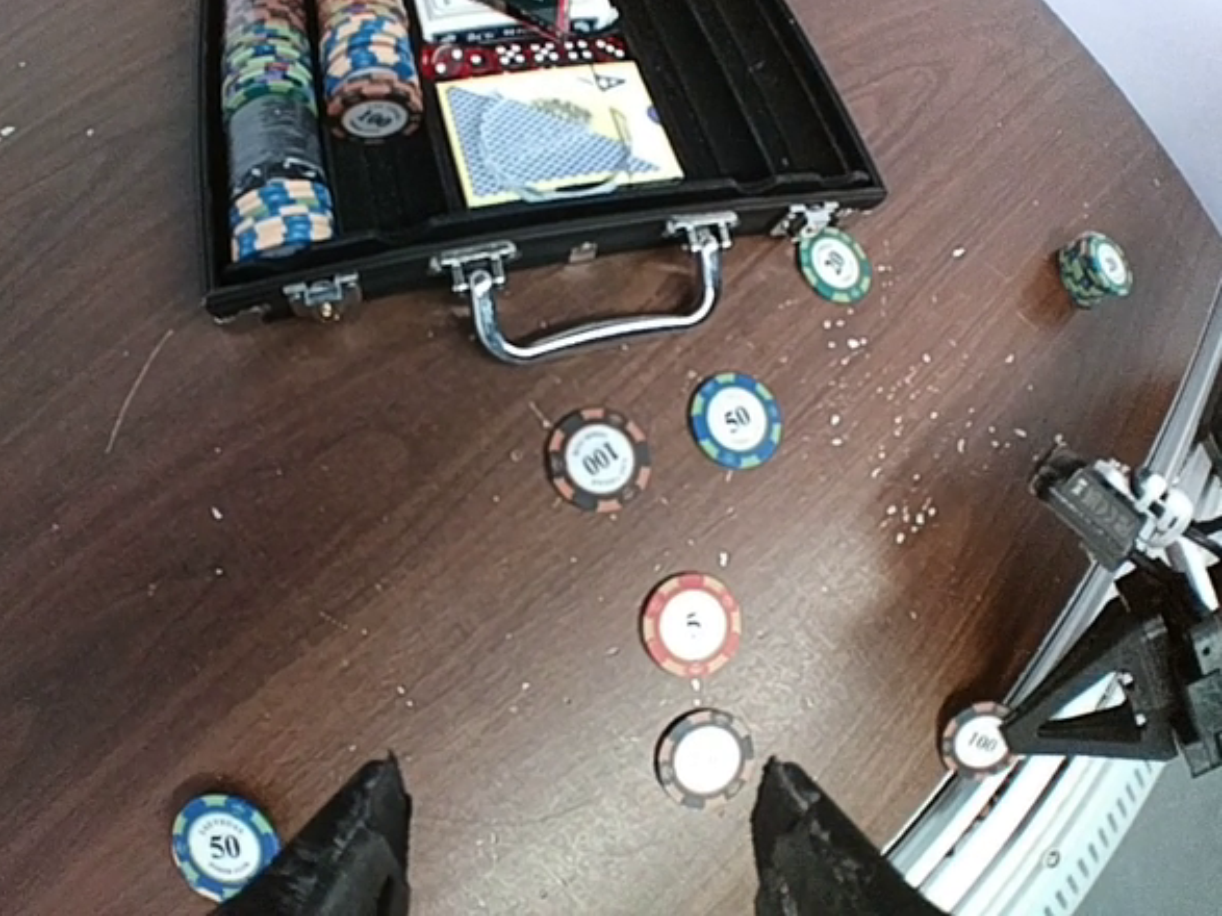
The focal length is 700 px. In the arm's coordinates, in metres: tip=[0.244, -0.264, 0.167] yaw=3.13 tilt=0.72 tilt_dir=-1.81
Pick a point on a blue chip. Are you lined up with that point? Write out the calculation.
Blue chip: pixel (733, 406)
Going straight down, the gripper lands at: (498, 699)
Error right in the picture ≈ 0.094 m
Error up in the picture ≈ 0.115 m
Picture right, in the arm's axes = (cos(yaw), sin(yaw)) = (cos(3.13), sin(3.13)) = (-1.000, 0.012)
Picture up, in the arm's axes = (-sin(yaw), cos(yaw)) = (-0.012, -1.000)
Move = error right * picture right + error up * picture up = 0.094 * (-1.000, 0.012) + 0.115 * (-0.012, -1.000) = (-0.095, -0.114) m
Target = tip + move = (0.244, -0.264) + (-0.095, -0.114) = (0.149, -0.378) m
Length of the move = sqrt((-0.095)^2 + (-0.114)^2) = 0.148 m
Lined up (within 0.02 m)? 0.148 >= 0.02, so no
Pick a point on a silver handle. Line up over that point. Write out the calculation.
Silver handle: pixel (706, 248)
Going straight down, the gripper lands at: (498, 699)
Error right in the picture ≈ 0.077 m
Error up in the picture ≈ 0.175 m
Picture right, in the arm's axes = (cos(yaw), sin(yaw)) = (cos(3.13), sin(3.13)) = (-1.000, 0.012)
Picture up, in the arm's axes = (-sin(yaw), cos(yaw)) = (-0.012, -1.000)
Move = error right * picture right + error up * picture up = 0.077 * (-1.000, 0.012) + 0.175 * (-0.012, -1.000) = (-0.079, -0.174) m
Target = tip + move = (0.244, -0.264) + (-0.079, -0.174) = (0.165, -0.438) m
Length of the move = sqrt((-0.079)^2 + (-0.174)^2) = 0.191 m
Already lined up (within 0.02 m)? 0.191 >= 0.02, so no
